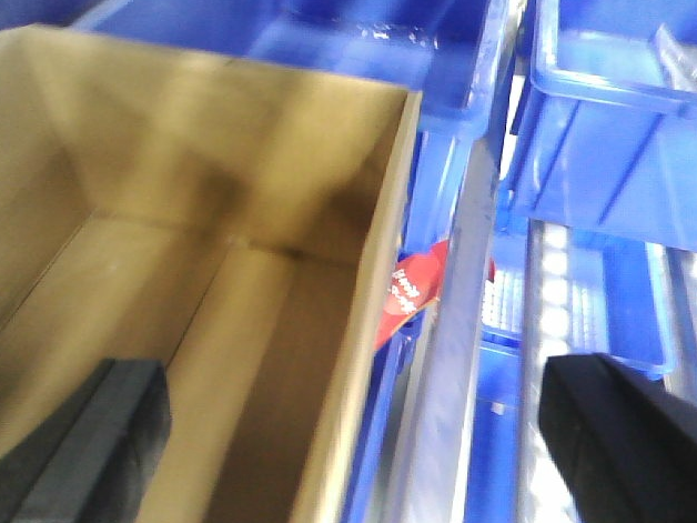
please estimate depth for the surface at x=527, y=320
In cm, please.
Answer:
Roughly 53.1 cm.
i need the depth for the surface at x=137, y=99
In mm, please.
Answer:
The depth is 410 mm.
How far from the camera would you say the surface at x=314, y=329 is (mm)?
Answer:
Roughly 455 mm from the viewpoint.
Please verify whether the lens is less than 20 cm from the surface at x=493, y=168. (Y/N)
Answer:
N
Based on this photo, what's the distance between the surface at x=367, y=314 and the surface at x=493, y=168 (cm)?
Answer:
Somewhere around 33.8 cm.
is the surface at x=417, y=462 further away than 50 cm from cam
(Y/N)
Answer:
N
